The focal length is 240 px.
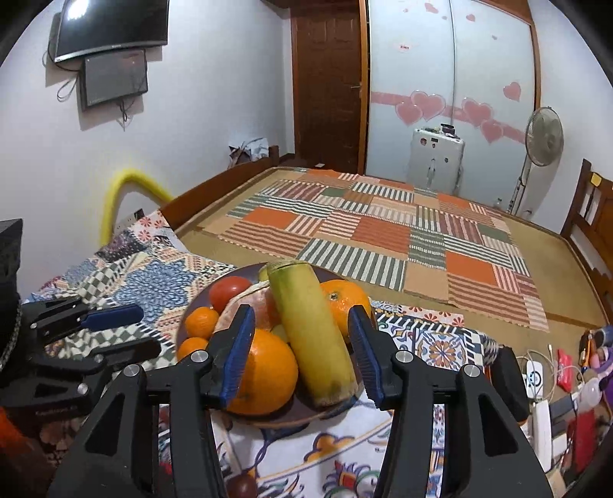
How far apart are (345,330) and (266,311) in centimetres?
6.7

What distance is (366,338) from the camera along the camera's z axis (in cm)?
9.0

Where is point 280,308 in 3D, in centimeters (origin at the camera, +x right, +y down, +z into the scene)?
(-1.4, 3.9, 16.9)

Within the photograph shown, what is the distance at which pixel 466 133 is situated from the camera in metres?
1.338

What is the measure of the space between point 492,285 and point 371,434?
617 mm

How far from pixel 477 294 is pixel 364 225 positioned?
427 mm

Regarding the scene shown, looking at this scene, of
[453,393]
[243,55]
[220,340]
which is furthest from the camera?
[243,55]

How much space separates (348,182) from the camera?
109.6 cm

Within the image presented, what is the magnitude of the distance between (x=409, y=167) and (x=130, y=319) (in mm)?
1716

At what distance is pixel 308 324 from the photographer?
6.14 inches

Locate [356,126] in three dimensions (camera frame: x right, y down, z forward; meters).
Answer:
(0.606, -1.359, 2.212)

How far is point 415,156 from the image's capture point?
54.22 inches

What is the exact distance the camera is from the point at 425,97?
134.7 centimetres

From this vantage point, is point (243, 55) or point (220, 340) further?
point (243, 55)

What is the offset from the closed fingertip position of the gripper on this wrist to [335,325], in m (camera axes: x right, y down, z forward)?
(0.025, 0.014, 0.034)

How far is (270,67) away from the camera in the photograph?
6.199 ft

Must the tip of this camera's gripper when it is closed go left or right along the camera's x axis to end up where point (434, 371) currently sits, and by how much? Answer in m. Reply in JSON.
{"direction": "right", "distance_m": 0.048}

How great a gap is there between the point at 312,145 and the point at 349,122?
0.536 m

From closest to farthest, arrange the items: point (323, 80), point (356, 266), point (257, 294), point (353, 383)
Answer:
point (353, 383) → point (257, 294) → point (356, 266) → point (323, 80)

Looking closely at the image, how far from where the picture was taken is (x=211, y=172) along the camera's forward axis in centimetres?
167.5

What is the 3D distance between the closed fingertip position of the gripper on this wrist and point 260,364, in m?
0.039

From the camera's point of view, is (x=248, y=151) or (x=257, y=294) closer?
(x=257, y=294)

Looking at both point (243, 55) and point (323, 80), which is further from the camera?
point (323, 80)

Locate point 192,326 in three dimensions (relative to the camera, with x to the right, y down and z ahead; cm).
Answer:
(-9.5, 6.4, 18.8)

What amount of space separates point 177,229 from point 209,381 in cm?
82.9

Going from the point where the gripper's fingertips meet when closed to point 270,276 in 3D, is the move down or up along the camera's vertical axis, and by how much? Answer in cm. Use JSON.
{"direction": "up", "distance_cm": 2.0}

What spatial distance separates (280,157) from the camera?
2.668 meters
